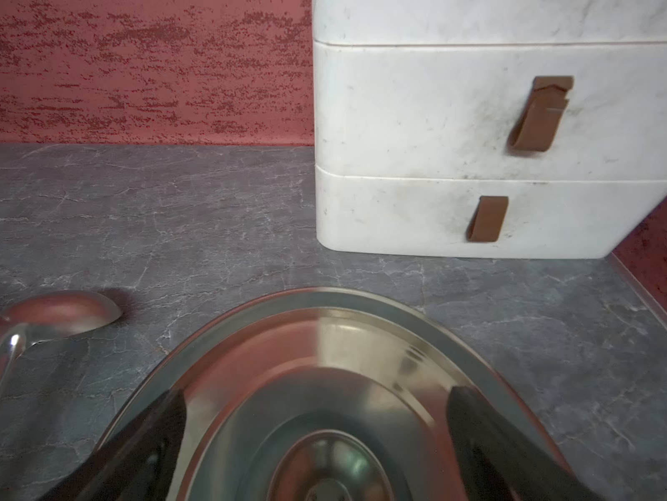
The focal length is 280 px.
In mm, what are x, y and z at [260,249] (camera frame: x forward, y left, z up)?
(262, 70, 1)

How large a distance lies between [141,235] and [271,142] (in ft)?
0.771

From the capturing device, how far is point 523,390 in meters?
0.191

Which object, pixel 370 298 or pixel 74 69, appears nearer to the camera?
pixel 370 298

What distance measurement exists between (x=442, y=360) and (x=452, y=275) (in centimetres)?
7.7

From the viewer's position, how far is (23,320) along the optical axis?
0.183 meters

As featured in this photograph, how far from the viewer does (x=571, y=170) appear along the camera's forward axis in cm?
20.4

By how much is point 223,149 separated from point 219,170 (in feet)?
0.175

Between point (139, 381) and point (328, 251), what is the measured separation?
172mm

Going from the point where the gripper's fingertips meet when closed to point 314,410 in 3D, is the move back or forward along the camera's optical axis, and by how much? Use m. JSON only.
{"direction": "forward", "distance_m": 0.077}

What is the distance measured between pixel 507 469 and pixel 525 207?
0.201m

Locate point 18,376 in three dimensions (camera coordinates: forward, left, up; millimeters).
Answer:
(176, 215, -80)

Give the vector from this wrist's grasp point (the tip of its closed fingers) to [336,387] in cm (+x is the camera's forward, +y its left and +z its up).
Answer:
(8.6, -0.8, -3.3)

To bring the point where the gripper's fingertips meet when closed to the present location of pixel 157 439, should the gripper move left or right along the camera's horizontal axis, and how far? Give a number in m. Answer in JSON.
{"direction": "left", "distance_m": 0.044}

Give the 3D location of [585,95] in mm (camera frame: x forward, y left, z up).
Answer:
(173, -145, 84)

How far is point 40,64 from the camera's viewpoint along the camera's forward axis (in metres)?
0.350

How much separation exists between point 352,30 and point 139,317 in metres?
0.236

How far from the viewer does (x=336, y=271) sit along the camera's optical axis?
24.9cm

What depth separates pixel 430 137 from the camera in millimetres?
191

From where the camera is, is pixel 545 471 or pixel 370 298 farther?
pixel 370 298

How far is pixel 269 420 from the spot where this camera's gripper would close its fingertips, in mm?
91

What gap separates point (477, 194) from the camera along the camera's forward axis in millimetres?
218

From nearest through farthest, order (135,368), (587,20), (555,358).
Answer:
(587,20) → (135,368) → (555,358)

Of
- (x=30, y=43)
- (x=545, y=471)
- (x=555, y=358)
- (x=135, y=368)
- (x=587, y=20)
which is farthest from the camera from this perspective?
(x=30, y=43)

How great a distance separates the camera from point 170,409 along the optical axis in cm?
8.5

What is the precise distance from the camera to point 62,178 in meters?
0.327

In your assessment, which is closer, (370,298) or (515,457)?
(515,457)
